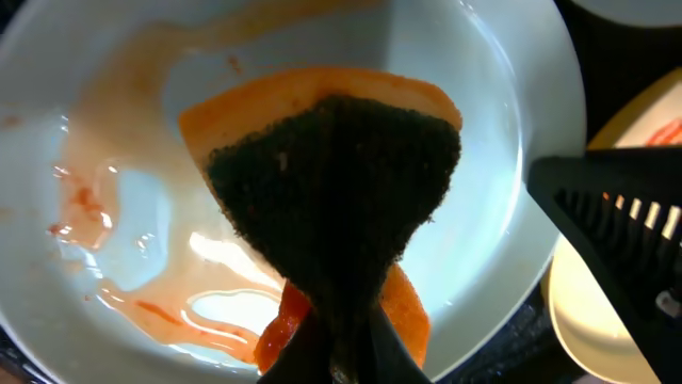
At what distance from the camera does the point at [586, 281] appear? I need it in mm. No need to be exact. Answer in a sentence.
The distance between the lens and the point at [586, 281] is 184 millimetres.
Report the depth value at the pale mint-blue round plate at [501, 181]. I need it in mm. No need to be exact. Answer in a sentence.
The pale mint-blue round plate at [501, 181] appears at a camera distance of 145 millimetres.
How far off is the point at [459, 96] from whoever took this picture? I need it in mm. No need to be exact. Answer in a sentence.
The estimated depth of the point at [459, 96] from the camera is 123 millimetres.
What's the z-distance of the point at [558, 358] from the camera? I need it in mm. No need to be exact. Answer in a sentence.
The range from the camera to the point at [558, 358] is 218 millimetres.
